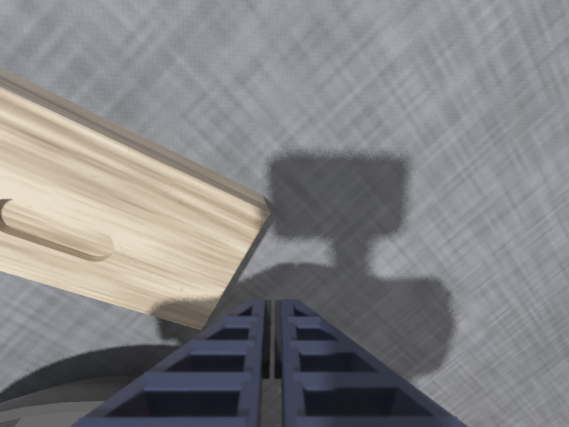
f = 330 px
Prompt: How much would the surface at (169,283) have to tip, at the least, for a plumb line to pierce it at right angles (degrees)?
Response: 0

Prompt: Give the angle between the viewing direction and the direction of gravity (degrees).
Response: 25

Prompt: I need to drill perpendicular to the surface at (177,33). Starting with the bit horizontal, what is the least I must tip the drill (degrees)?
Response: 90

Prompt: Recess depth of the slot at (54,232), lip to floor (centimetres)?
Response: 0.3

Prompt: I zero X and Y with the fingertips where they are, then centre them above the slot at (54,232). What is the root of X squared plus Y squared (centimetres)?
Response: 5.4

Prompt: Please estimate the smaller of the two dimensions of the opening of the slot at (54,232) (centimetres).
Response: 1.0

